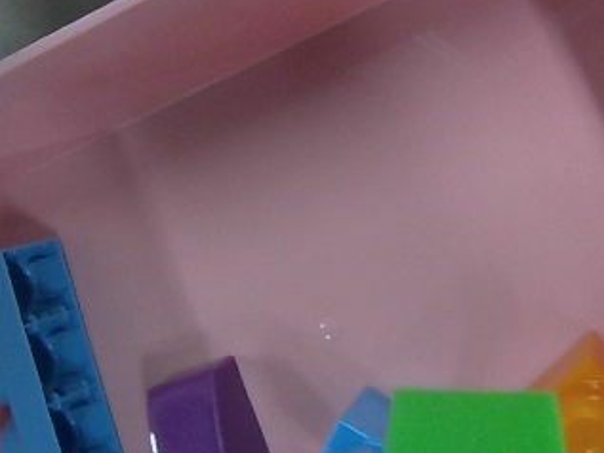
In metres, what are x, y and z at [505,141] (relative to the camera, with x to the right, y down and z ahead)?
(0.077, -0.032, 0.326)

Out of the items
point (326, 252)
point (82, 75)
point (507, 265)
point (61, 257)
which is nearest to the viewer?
point (82, 75)

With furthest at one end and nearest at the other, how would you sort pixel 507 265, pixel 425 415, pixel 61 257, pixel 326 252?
pixel 61 257 → pixel 326 252 → pixel 507 265 → pixel 425 415

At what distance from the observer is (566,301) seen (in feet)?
1.06

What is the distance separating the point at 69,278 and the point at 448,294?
0.16 metres

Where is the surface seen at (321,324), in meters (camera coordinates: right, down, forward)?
(0.008, 0.039, 0.359)

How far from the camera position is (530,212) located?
32.5 cm

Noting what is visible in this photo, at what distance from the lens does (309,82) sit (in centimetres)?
35.0

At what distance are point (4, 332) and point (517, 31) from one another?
0.769 ft

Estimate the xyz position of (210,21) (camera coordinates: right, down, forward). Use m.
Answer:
(-0.031, -0.069, 0.295)

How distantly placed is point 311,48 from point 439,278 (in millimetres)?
104

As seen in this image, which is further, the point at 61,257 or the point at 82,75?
the point at 61,257

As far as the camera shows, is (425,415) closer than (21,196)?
Yes

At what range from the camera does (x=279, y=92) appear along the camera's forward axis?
355 mm

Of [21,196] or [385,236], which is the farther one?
[21,196]

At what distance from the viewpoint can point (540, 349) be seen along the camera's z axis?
0.33 meters

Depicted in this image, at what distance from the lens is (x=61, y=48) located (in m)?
0.27

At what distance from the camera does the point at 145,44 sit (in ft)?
0.97

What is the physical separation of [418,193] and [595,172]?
0.07m

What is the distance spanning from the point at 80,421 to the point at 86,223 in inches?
3.22

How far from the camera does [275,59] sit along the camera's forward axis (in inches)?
13.94

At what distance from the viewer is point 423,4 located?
1.086 ft

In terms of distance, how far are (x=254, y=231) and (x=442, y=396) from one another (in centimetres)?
20.7
